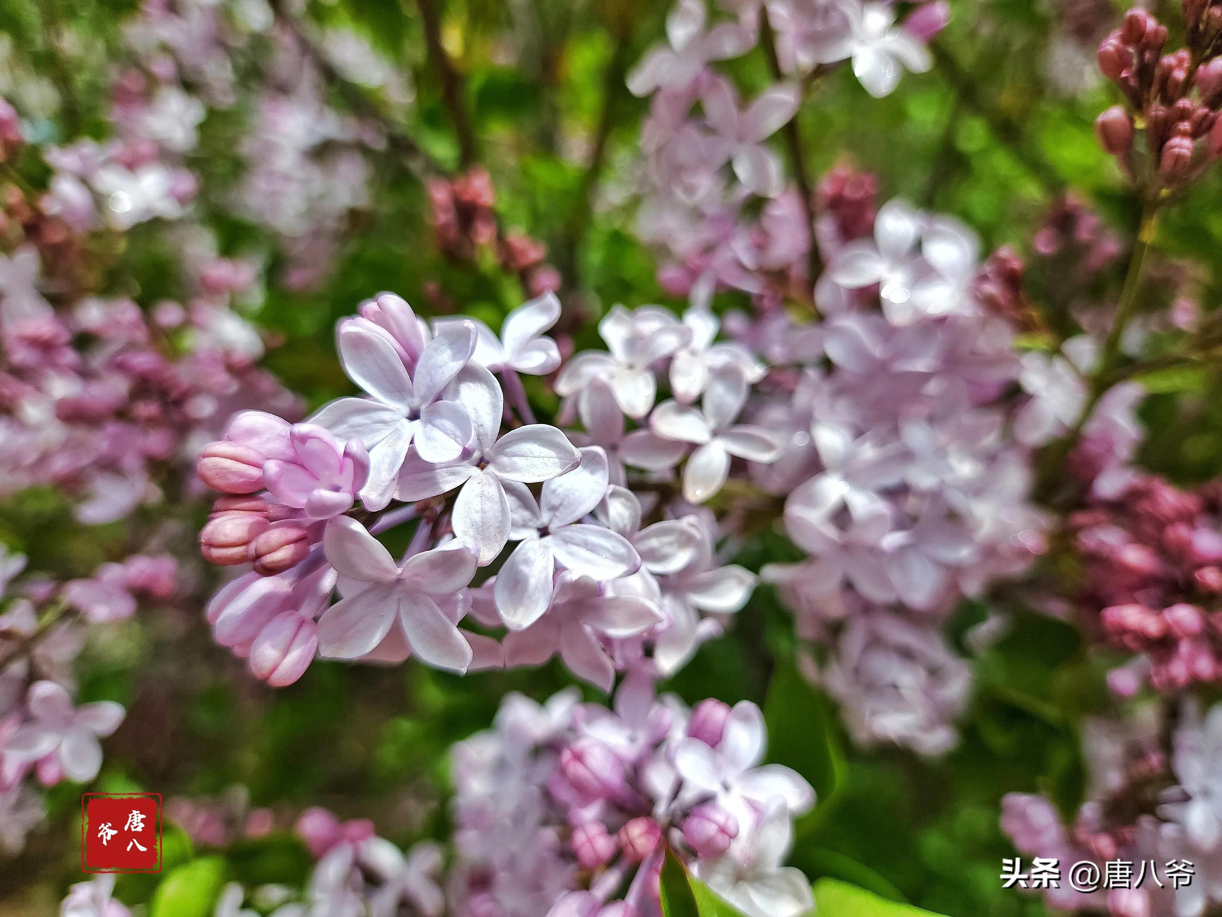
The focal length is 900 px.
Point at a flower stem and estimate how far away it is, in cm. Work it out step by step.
Location: (795, 156)
Edges: (765, 6), (819, 317)
Apparent size = sqrt((819 - 765)^2 + (317 - 6)^2) = 316 px
Real size ≈ 4.3 cm
Depth = focal length * real size / apparent size = 900 * 4.3 / 316 = 12.2 cm
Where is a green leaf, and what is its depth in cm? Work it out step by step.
Location: (803, 730)
Edges: (777, 661), (830, 797)
Apparent size = sqrt((830 - 777)^2 + (797 - 661)^2) = 146 px
Real size ≈ 1.9 cm
Depth = focal length * real size / apparent size = 900 * 1.9 / 146 = 11.7 cm
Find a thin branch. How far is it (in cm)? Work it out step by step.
Location: (1105, 357)
Edges: (1046, 494), (1156, 213)
Apparent size = sqrt((1156 - 1046)^2 + (494 - 213)^2) = 302 px
Real size ≈ 3.8 cm
Depth = focal length * real size / apparent size = 900 * 3.8 / 302 = 11.3 cm
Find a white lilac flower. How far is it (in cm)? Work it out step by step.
Location: (485, 465)
Edges: (459, 536), (500, 389)
Apparent size = sqrt((500 - 459)^2 + (536 - 389)^2) = 153 px
Real size ≈ 1.3 cm
Depth = focal length * real size / apparent size = 900 * 1.3 / 153 = 7.6 cm
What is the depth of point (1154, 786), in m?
0.112
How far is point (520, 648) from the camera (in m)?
0.085
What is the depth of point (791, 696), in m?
0.116
